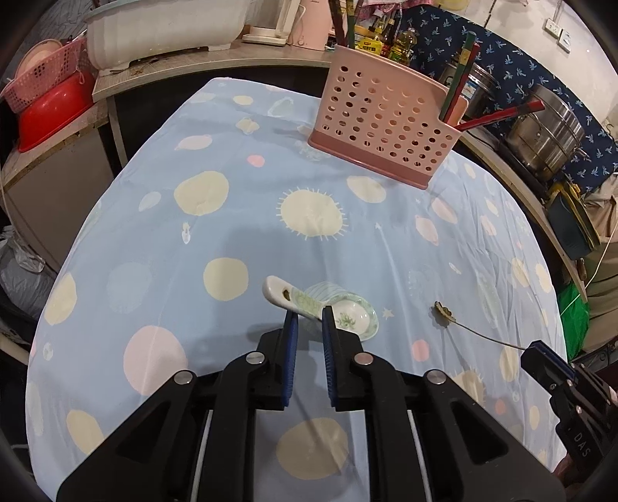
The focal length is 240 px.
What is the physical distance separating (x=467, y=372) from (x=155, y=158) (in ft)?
1.288

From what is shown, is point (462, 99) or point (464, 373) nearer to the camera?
point (464, 373)

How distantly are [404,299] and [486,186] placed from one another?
393 mm

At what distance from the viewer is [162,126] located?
248 mm

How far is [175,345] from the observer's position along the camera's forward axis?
12.8 centimetres

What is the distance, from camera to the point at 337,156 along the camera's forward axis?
0.299 metres

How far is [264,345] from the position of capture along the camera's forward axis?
0.295 ft

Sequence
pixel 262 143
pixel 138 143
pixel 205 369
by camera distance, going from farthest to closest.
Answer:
pixel 138 143 → pixel 262 143 → pixel 205 369

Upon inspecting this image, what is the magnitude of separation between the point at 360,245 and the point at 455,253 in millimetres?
131

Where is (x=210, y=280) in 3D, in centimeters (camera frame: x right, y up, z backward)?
(-7.2, -2.2, -16.2)

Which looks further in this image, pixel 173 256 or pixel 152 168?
pixel 152 168

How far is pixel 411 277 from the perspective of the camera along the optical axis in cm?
21.2

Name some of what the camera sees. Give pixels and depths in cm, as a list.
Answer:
- blue dotted tablecloth [216,216]: 19.4 cm
- white ceramic spoon [353,316]: 17.4 cm
- brass spoon [443,311]: 19.5 cm

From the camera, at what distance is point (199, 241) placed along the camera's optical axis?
0.578 feet

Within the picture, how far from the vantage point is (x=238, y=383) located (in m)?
0.065

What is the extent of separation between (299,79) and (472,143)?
20.81 inches

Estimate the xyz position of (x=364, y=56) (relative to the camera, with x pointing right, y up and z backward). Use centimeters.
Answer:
(6.1, 21.2, -19.0)

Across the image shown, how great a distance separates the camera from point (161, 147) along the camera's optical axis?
225 millimetres
